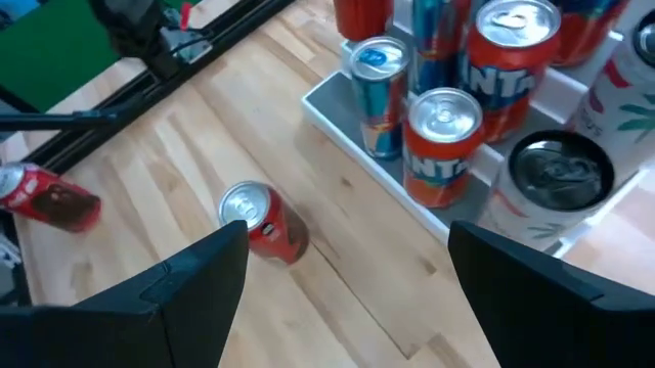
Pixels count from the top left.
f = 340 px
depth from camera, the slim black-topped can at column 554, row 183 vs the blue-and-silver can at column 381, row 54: closer
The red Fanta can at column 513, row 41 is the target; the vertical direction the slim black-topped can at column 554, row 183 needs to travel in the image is up.
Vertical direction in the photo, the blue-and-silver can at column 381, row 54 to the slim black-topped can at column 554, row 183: down.
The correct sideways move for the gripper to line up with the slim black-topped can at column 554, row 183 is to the right.
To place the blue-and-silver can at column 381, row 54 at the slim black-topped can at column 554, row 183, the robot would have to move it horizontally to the right in the image.
